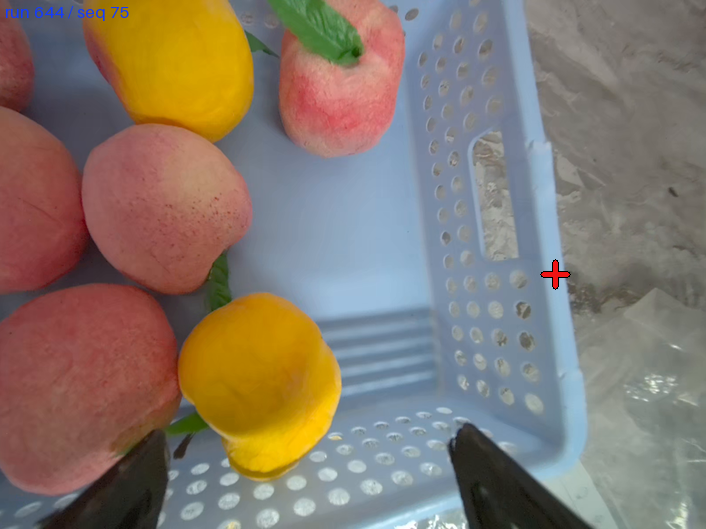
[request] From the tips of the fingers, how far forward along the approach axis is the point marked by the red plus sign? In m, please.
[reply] Depth-wise, along the approach, the point marked by the red plus sign lies in front of the fingers by 0.063 m.
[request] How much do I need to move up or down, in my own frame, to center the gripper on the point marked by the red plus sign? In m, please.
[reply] The up/down offset of the point marked by the red plus sign from the tool axis, in the tool frame, is 0.023 m up.
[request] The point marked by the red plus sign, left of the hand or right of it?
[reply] Relative to my fingers, the point marked by the red plus sign is on my right.
